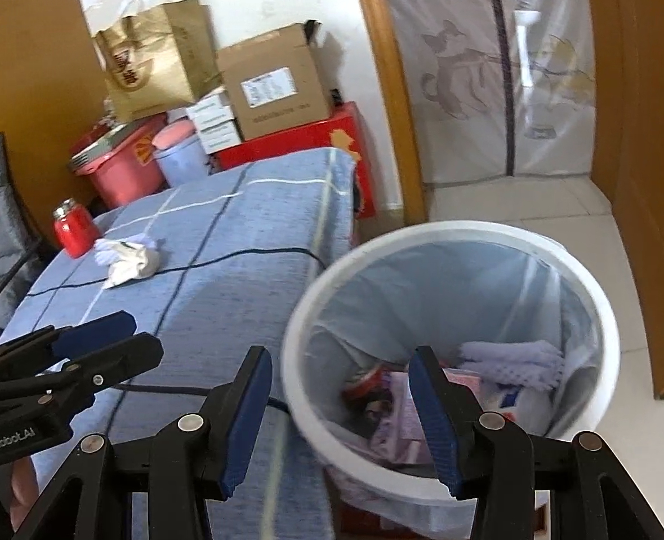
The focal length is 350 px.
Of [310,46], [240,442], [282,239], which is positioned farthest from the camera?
[310,46]

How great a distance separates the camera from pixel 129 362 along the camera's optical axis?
0.463 feet

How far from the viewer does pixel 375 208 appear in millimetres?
1150

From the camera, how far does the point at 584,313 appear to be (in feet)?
0.693

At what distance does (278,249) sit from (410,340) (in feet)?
0.546

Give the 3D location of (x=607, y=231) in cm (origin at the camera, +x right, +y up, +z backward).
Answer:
(94.9, 13.1, -91.4)

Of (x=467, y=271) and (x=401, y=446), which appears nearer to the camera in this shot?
(x=401, y=446)

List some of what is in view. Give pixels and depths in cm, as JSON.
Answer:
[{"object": "bin", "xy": [606, 341], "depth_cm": 17.0}, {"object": "red jar", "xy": [71, 227], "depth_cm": 52.1}]

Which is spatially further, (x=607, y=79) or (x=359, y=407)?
(x=607, y=79)

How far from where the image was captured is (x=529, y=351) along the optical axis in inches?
9.15

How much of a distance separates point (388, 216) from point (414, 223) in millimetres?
97

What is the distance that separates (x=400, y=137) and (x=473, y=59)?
0.457 metres

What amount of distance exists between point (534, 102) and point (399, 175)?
650 mm

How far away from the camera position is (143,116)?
0.838 meters

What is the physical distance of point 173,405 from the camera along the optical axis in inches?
8.99

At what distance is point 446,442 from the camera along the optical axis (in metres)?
0.074

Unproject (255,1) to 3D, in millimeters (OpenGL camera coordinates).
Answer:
(-227, 780, -768)

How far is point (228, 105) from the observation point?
2.686 ft
